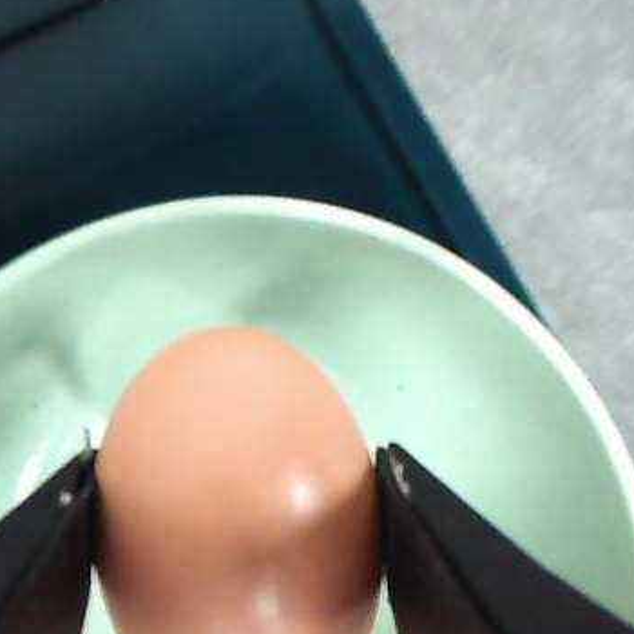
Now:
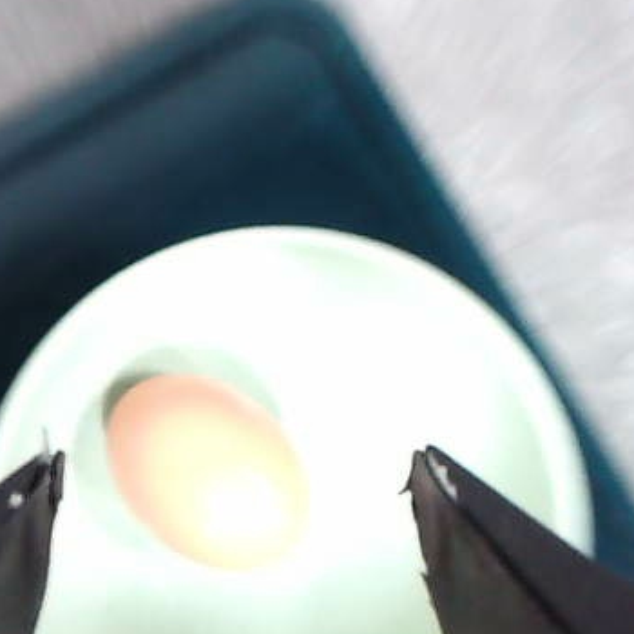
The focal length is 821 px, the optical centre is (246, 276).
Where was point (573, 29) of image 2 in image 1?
out of view
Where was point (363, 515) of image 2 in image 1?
hidden
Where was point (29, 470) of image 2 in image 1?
on the gripper
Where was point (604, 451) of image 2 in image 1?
hidden
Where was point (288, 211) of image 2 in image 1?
[253, 178]
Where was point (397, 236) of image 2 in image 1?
[388, 216]
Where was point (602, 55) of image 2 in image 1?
[621, 13]
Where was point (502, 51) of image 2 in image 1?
out of view
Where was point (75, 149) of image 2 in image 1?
out of view
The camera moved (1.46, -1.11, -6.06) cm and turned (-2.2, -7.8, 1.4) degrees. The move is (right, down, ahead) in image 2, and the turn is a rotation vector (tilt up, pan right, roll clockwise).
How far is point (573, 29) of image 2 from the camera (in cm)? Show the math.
Same point in image 1: out of view, so can't triangulate
Depth by eye ≈ 26.6 cm
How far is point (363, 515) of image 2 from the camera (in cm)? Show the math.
Same point in image 1: hidden, so can't triangulate
Depth by eye ≈ 23.9 cm
